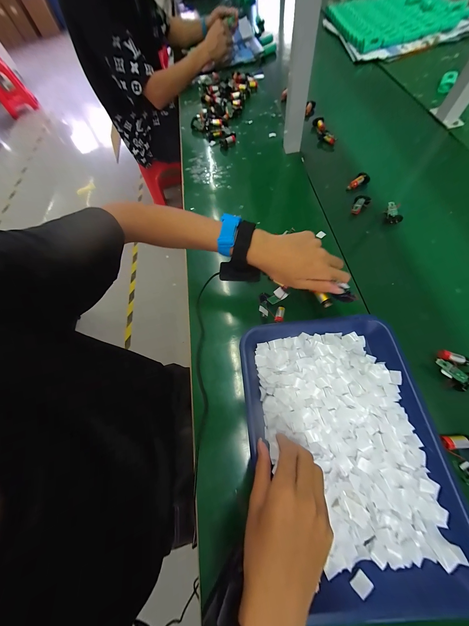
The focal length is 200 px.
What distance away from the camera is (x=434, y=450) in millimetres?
266

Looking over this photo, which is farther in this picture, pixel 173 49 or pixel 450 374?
pixel 173 49

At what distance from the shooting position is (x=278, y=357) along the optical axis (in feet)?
1.13

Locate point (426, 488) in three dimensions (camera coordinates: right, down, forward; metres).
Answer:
(0.248, 0.227, 0.262)

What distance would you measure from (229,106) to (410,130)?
1.903 ft

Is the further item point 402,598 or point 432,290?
point 432,290

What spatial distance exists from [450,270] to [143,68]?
3.696 ft

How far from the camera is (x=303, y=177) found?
55.1cm

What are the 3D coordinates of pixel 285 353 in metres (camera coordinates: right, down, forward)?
(0.087, 0.069, 0.344)

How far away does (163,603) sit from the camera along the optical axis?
1.304 feet

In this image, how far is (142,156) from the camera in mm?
1008

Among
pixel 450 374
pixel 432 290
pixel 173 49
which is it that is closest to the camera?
pixel 450 374

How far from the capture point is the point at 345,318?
0.35 m

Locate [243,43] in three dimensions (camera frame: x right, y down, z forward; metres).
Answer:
(0.044, -1.275, 0.957)

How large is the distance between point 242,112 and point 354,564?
109.5cm

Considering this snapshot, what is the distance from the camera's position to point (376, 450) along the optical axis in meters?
0.28

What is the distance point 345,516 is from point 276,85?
1.23 metres

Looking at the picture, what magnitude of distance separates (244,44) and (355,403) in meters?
1.56

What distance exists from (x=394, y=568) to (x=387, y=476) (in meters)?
0.09

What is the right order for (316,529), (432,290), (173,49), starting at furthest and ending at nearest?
(173,49)
(432,290)
(316,529)

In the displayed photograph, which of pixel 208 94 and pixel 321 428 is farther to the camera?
pixel 208 94

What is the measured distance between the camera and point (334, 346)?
34.1 cm

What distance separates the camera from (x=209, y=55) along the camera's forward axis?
0.77 m
